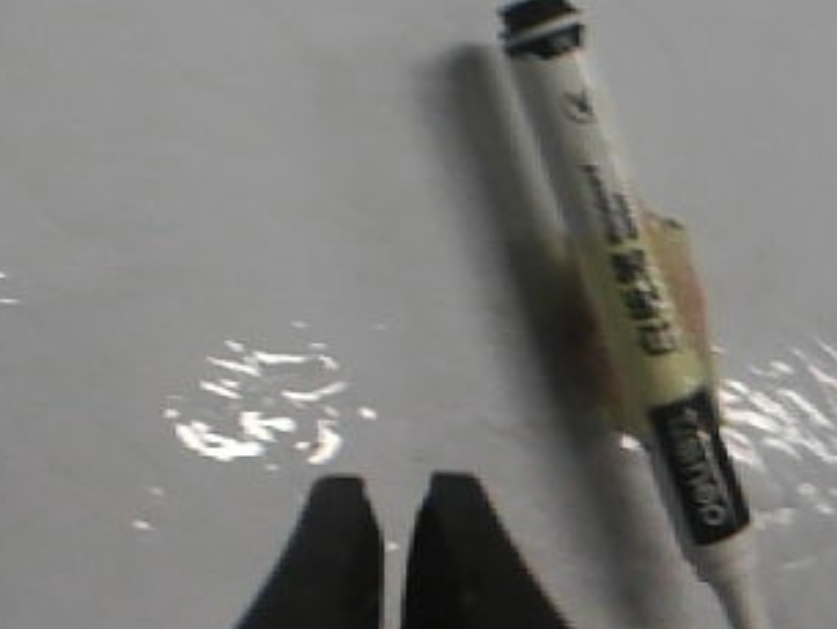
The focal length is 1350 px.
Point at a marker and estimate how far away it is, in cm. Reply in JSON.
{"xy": [643, 317], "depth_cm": 24.6}
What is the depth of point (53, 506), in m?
0.227
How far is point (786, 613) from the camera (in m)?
0.274
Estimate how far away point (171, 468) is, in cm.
23.6
